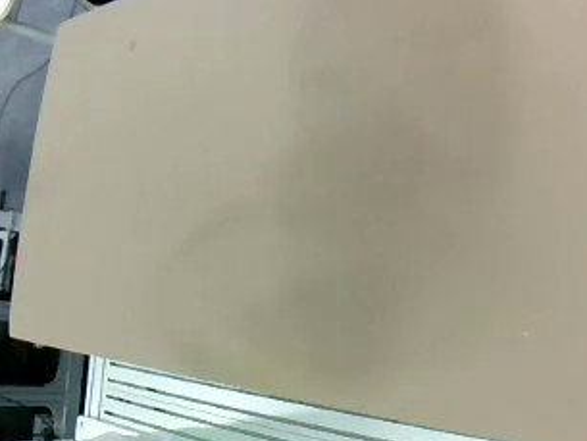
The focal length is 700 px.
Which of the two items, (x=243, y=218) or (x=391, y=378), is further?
(x=243, y=218)

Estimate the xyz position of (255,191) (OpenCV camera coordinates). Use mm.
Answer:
(-48, -37, 873)

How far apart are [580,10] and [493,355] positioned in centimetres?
35.9

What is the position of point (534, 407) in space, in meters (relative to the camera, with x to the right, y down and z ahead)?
(0.225, 0.168, 0.607)

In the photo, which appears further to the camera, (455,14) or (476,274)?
(455,14)

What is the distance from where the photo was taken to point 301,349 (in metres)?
0.78

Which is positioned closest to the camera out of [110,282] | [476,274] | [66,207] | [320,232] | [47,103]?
[476,274]

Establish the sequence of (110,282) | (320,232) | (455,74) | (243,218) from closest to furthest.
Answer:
(455,74) → (320,232) → (243,218) → (110,282)

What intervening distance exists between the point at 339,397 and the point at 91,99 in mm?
689

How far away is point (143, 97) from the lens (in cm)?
105.2

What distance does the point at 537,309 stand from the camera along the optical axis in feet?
2.05

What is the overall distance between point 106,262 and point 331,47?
466 millimetres

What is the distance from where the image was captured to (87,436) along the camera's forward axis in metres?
1.20

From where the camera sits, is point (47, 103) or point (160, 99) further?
point (47, 103)

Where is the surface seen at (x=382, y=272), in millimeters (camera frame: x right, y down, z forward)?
(94, 54, 740)

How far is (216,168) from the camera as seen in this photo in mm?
923

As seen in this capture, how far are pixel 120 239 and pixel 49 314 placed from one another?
209 mm

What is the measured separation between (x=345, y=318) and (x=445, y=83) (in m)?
0.28

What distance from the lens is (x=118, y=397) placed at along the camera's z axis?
117.0cm

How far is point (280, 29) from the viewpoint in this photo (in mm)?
901

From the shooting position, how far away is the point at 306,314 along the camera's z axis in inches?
30.99

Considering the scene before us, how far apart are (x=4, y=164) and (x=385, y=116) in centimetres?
291.7

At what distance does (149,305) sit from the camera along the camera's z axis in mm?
953
